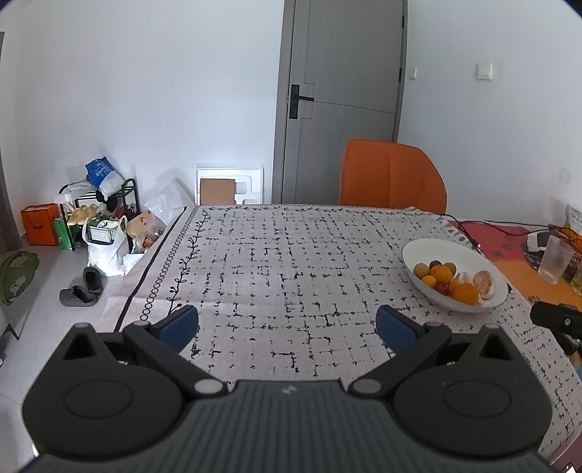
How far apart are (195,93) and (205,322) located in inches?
65.56

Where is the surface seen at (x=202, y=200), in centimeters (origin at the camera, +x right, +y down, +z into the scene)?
(-59.1, -29.2, 176.6)

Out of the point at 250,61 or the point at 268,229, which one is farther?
the point at 250,61

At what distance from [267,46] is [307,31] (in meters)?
0.278

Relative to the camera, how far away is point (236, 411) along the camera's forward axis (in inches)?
1.97

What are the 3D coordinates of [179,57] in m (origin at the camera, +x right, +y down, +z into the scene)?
(-0.708, -1.200, 1.339)

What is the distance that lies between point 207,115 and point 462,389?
1844 mm

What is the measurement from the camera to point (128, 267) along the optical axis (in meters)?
1.443

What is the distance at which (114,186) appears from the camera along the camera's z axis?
1.523 m

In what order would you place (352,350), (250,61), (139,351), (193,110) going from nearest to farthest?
(139,351), (352,350), (250,61), (193,110)

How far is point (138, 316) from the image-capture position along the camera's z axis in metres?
0.298

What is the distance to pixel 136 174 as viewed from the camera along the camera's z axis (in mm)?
1680

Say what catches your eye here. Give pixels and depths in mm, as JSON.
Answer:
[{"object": "bowl", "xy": [433, 251], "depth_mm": 456}, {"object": "orange chair", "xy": [391, 177], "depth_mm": 946}, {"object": "shoe rack", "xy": [98, 211], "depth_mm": 1563}, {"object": "oranges", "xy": [465, 293], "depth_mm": 328}]

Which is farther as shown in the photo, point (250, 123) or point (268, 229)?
point (250, 123)

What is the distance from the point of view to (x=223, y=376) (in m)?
0.243

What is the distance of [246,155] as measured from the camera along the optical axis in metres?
1.736

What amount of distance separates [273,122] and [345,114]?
1.618 ft

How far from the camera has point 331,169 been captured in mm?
1838
